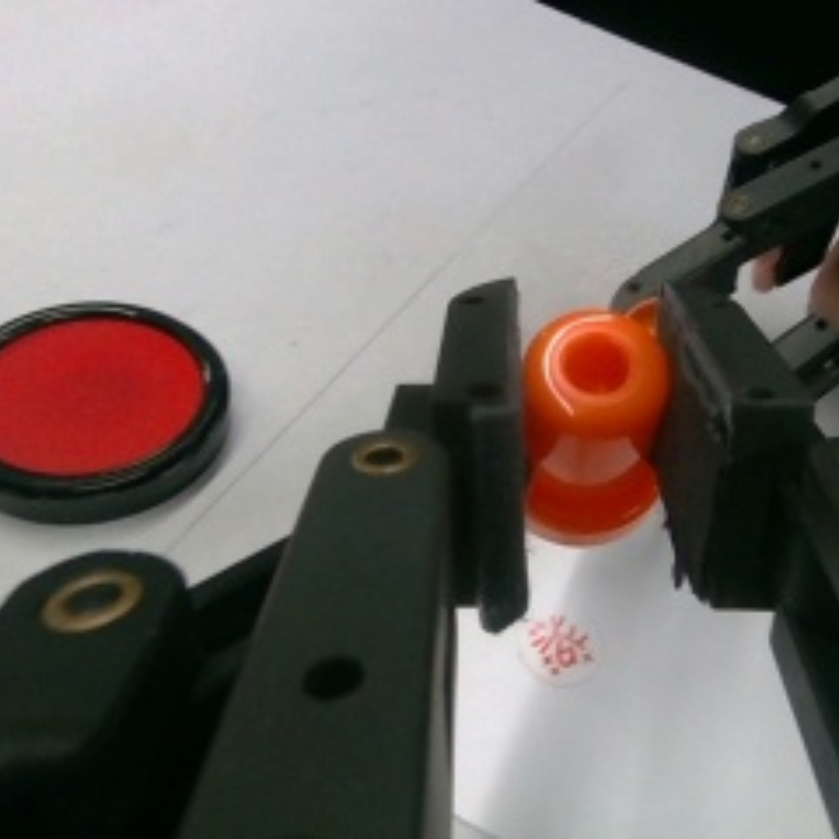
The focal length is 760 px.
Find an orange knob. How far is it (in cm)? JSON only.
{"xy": [592, 358], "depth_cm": 10.2}
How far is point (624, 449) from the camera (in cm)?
10.2
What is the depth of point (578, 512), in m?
0.105
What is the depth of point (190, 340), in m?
0.216
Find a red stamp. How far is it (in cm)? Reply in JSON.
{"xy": [557, 651], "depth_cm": 19.6}
